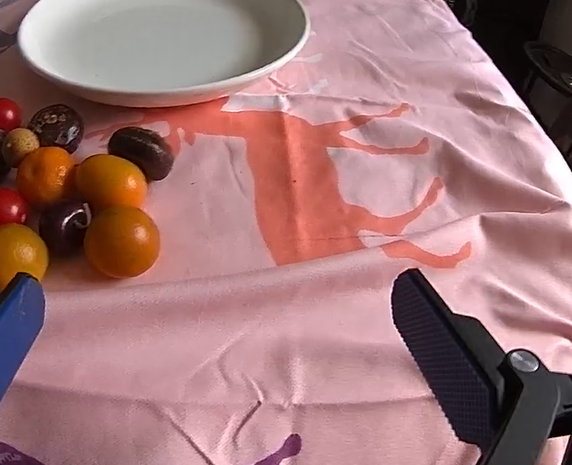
In this image, which is closer: the spot at pixel [303, 138] or the spot at pixel [290, 259]? Answer: spot at pixel [290, 259]
How much distance separates the camera from the spot at pixel [152, 251]? Report lengths in m. Roughly is fine. Digits only. Answer: 0.19
distance from camera to the spot at pixel [425, 341]? Report lengths in m. Roughly is fine. Digits only. Answer: 0.10
What depth does the camera see the spot at pixel [505, 276] at? Report lengths in m. Roughly is fine. Digits only. Answer: 0.23
Compare the depth of the spot at pixel [190, 300] and the spot at pixel [390, 246]; which is closer to the camera? Answer: spot at pixel [190, 300]
How far would I have to move to get from the spot at pixel [152, 251] to the spot at pixel [390, 246] in a straight line? Report lengths in m. Roughly is fine. Digits only. Answer: 0.12
